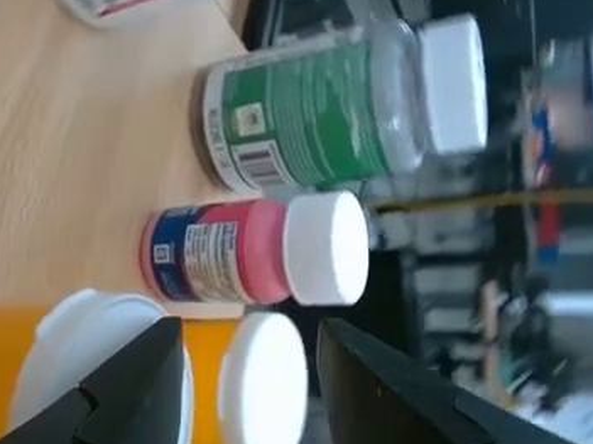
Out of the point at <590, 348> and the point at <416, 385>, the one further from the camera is the point at <590, 348>.
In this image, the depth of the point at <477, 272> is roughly 2859 mm.
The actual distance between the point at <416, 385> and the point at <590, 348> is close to 2979 mm.
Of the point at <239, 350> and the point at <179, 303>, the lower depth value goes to the point at <239, 350>.
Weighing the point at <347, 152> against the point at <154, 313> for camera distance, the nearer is the point at <154, 313>.
